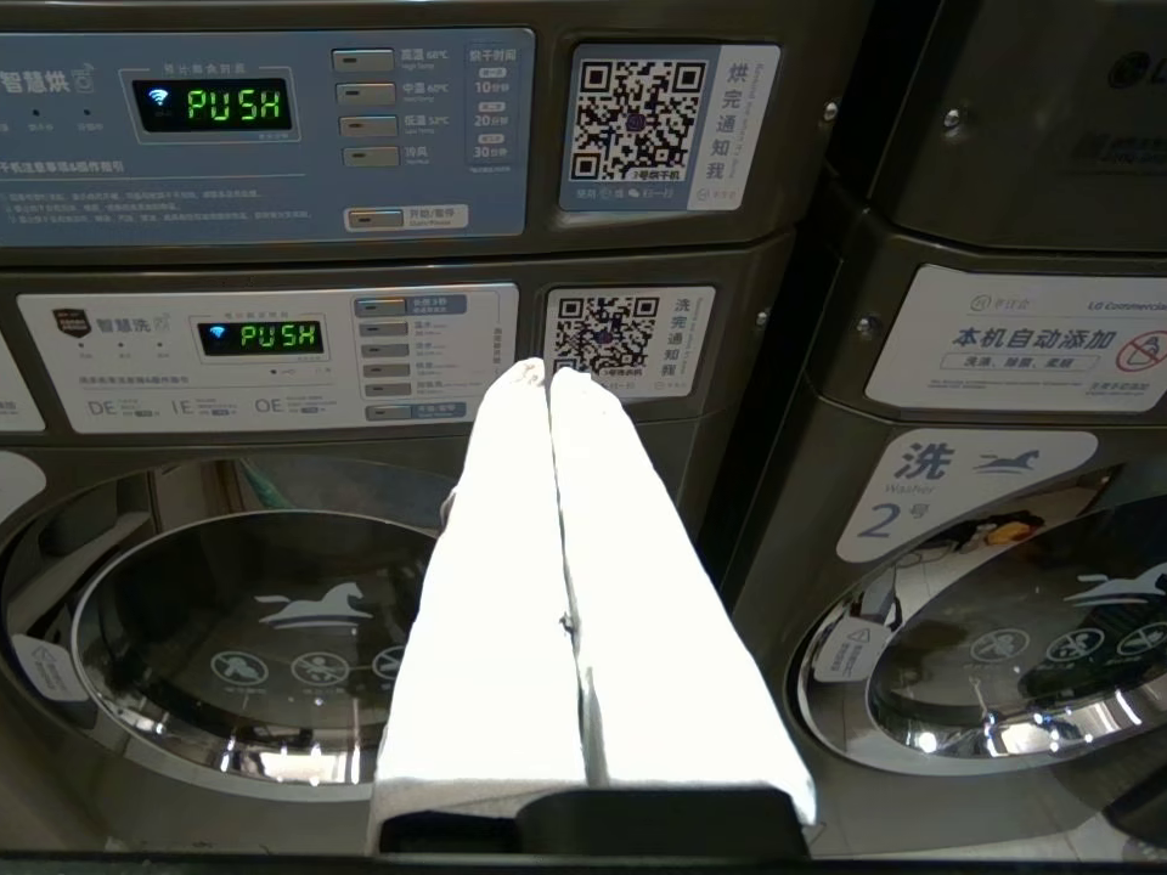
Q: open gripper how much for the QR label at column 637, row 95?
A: approximately 64 millimetres
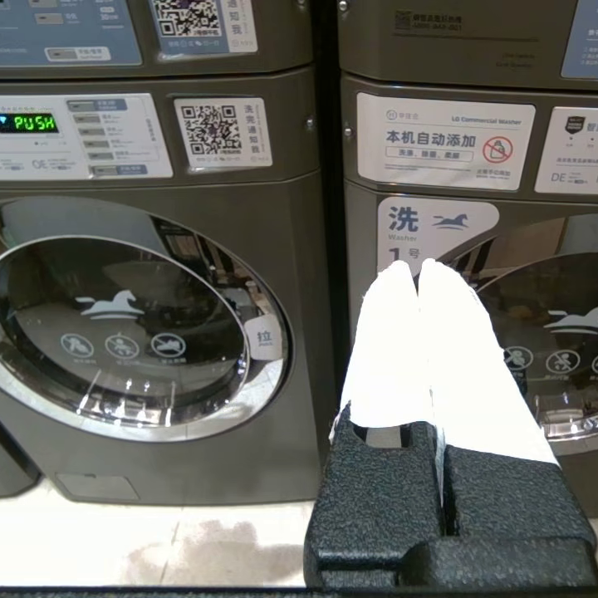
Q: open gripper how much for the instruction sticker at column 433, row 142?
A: approximately 102 millimetres
